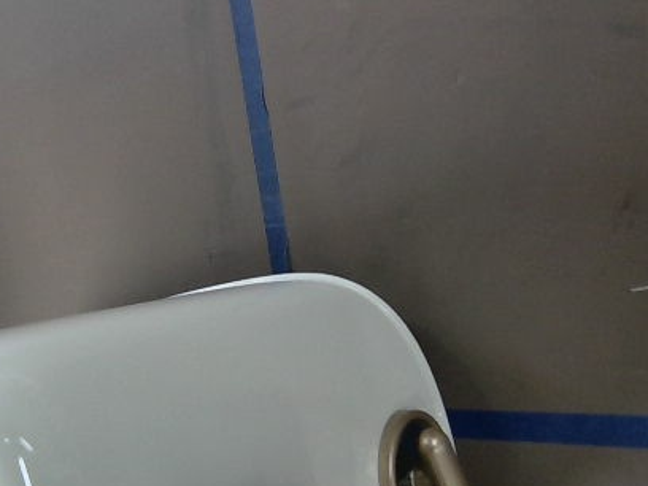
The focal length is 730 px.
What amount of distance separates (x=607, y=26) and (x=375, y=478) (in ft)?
0.467

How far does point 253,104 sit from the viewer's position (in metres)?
0.287

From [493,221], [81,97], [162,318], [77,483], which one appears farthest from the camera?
[81,97]

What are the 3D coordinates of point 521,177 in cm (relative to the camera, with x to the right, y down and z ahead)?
(6.1, -2.0, 23.3)

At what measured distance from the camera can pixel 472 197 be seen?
24.2 cm

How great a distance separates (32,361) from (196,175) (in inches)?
6.46

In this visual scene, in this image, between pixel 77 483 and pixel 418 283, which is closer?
pixel 77 483

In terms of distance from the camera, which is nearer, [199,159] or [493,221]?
[493,221]

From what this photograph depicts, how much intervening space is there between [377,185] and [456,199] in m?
0.030

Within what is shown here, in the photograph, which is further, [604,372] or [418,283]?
[418,283]

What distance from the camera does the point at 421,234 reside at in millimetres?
254

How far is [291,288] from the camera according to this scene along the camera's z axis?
0.231 metres

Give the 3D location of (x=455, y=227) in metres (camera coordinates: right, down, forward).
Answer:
(0.043, -0.005, 0.247)

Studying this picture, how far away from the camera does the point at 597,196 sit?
221mm

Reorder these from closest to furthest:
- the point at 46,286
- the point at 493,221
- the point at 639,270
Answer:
the point at 639,270, the point at 493,221, the point at 46,286

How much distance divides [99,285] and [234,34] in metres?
0.142

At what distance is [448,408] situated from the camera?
0.254 meters

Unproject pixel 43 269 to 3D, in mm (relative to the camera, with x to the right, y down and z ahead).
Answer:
(-147, 14, 376)

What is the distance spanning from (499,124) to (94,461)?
0.516ft

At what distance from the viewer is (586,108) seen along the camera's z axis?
220 mm

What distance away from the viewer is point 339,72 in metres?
0.264

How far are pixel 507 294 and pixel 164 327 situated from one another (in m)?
0.114

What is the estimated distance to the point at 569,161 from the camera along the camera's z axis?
225 mm
